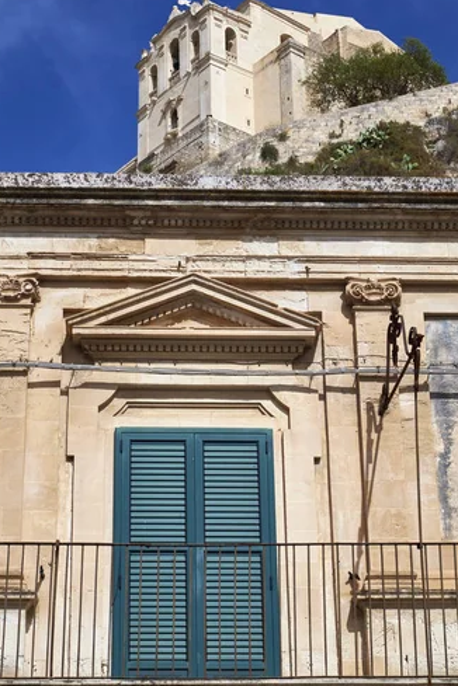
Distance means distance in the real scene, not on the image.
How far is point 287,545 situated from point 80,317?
2.96 metres

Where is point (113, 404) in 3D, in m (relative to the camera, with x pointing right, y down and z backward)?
(-1.03, 0.55, -12.04)

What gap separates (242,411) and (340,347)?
1096 millimetres

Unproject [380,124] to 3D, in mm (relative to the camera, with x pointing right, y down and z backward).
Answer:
(6259, -9083, -55874)

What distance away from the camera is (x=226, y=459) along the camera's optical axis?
1187 centimetres

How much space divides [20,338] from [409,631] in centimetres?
425

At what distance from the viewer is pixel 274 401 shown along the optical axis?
12.1 metres

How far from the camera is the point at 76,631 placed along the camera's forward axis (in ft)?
36.6

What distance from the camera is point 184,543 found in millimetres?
10933

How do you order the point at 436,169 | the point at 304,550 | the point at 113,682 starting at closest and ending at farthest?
the point at 113,682 < the point at 304,550 < the point at 436,169

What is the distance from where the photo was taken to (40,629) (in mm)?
11161

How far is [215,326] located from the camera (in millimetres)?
12319

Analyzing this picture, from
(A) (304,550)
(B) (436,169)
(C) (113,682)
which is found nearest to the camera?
(C) (113,682)

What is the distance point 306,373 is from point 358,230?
5.17 ft

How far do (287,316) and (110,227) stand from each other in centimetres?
190

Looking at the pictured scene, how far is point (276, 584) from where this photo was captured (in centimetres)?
1148

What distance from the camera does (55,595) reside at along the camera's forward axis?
10977mm

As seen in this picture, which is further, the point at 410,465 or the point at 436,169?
the point at 436,169

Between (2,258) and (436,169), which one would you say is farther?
(436,169)

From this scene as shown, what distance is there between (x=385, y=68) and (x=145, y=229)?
6054cm

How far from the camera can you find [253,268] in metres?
12.6

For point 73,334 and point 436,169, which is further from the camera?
point 436,169

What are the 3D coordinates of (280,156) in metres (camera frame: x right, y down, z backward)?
(2.13, -7.77, -56.04)
